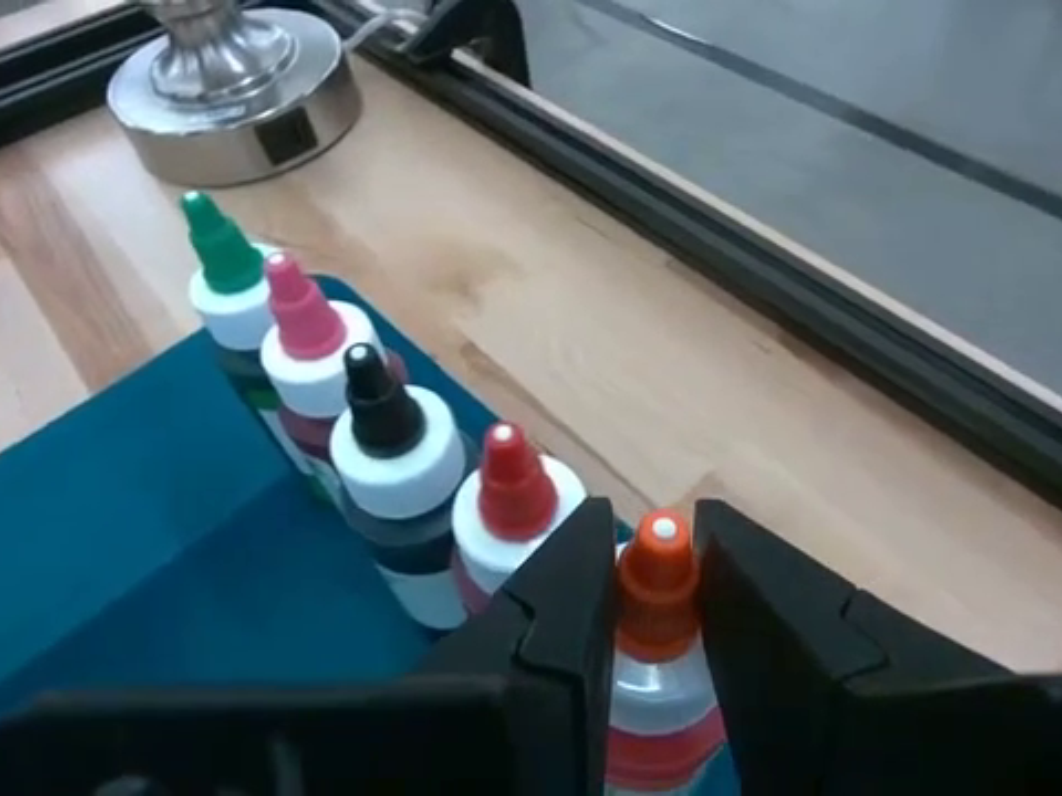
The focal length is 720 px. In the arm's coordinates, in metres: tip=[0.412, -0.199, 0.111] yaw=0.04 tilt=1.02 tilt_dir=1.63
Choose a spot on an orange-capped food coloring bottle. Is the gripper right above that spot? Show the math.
Orange-capped food coloring bottle: at (653, 631)
Going straight down, the gripper lands at: (638, 728)
Offset right in the picture ≈ -0.001 m
Offset up in the picture ≈ -0.017 m, after correcting for the viewing angle (in raw pixels, the point is above the landing spot)
Picture right, in the arm's axes = (cos(yaw), sin(yaw)) = (cos(0.04), sin(0.04)) = (0.999, 0.040)
Picture up, in the arm's axes = (-sin(yaw), cos(yaw)) = (-0.040, 0.999)
Move = offset right × picture right + offset up × picture up = -0.001 × (0.999, 0.040) + (-0.017) × (-0.040, 0.999) = (0.000, -0.017) m
Goal = tip + move = (0.412, -0.199) + (0.000, -0.017) = (0.412, -0.216) m
Length of the move = √(0.000² + (-0.017)²) = 0.017 m
Lined up (within 0.02 m)? 0.017 < 0.02, so yes
